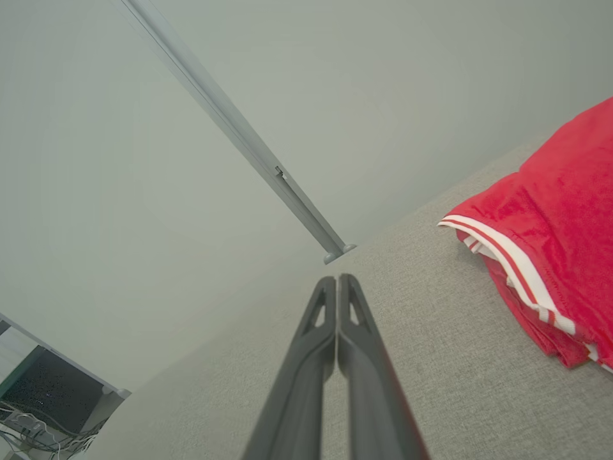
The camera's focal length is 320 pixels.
Using depth, how far is pixel (508, 207) from the desk at (45, 390)? Tell me briefly. About 2.323 m, straight-line.
Now find how far pixel (331, 165) is from pixel (297, 170). Tell me briefly. Somewhere around 0.082 m.
How far from the camera would you say the desk at (45, 390) is? Tell me briefly. Somewhere near 1.695 m.
Estimate the distance that separates pixel (468, 141) and pixel (334, 107). Tell me briefly. That's roughly 0.304 m.
Compare the depth of pixel (508, 207) and pixel (34, 85); which is closer to the camera? Tell me briefly. Looks like pixel (508, 207).
